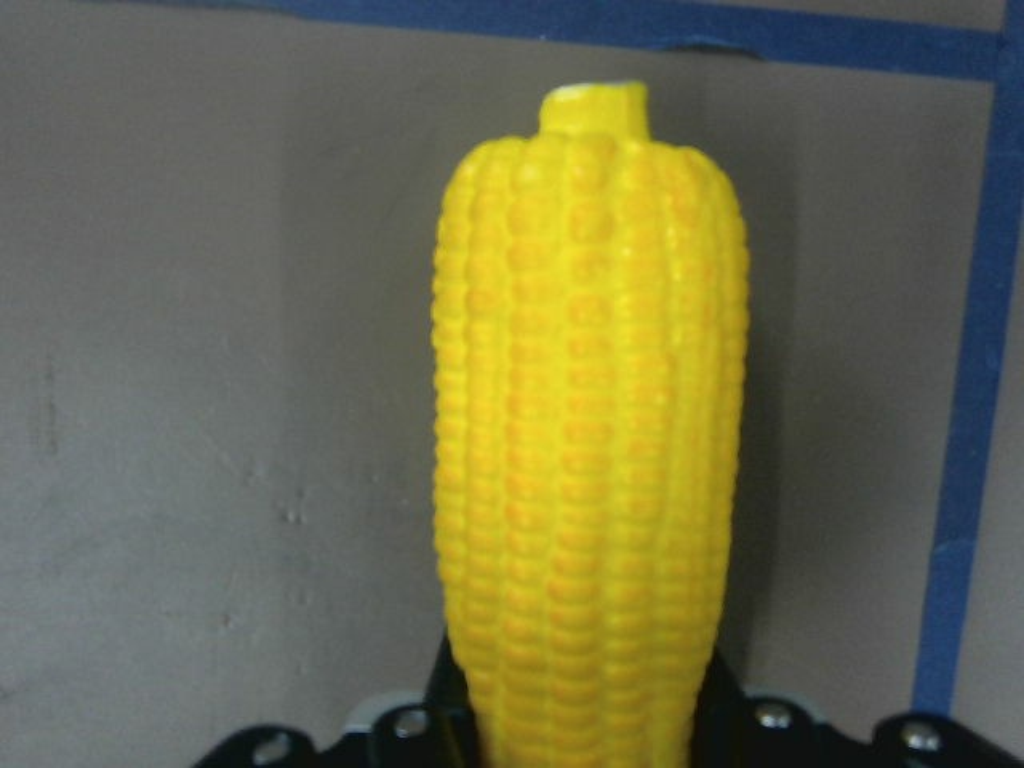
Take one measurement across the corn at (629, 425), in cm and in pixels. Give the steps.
Actual size ≈ 4.8 cm
Endpoints: (436, 425), (738, 425)
Apparent size = 738 - 436 = 302 px
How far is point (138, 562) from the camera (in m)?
0.155
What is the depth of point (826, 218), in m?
0.153
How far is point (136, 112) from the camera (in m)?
0.141
